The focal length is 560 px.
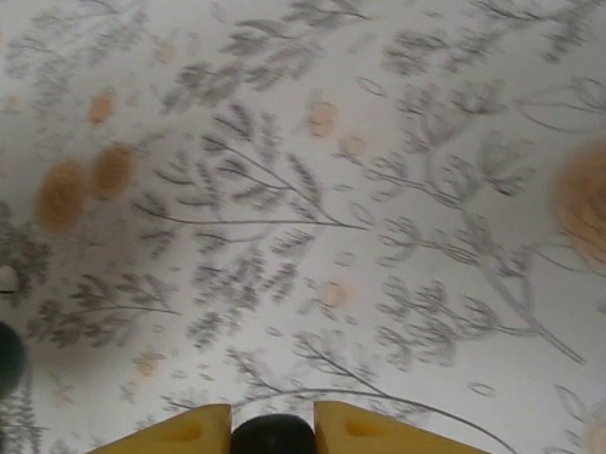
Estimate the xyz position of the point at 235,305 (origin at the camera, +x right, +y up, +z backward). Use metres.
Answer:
(-0.027, -0.032, -0.225)

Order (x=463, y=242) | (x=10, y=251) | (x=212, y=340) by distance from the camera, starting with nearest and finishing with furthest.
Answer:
(x=463, y=242) < (x=212, y=340) < (x=10, y=251)

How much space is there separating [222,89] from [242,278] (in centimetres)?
8.5

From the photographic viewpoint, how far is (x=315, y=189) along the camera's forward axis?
214mm

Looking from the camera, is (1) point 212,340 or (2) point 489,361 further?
(1) point 212,340

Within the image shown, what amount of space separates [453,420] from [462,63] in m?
0.116

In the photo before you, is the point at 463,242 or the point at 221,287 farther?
the point at 221,287

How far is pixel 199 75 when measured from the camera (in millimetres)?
254

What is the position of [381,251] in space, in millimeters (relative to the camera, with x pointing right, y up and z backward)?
(27, -8, -197)

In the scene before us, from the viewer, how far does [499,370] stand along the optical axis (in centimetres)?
17.2

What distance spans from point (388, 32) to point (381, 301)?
0.323 feet

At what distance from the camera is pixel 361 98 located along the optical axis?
0.686 ft

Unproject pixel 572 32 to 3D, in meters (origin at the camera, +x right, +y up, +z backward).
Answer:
(0.083, 0.060, -0.175)

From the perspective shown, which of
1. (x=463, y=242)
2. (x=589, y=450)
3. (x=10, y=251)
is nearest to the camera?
(x=589, y=450)

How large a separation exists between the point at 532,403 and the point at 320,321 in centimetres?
7.3

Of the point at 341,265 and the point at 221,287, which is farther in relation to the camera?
the point at 221,287

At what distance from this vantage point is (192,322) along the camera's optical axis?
0.771ft

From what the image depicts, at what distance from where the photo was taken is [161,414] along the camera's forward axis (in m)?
0.236

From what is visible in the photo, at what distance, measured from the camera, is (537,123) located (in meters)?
0.177

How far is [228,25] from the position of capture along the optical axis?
25.0 cm

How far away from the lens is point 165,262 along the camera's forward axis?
0.248m

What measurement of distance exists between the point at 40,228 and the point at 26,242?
1.4 cm

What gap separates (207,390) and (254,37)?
0.150 m
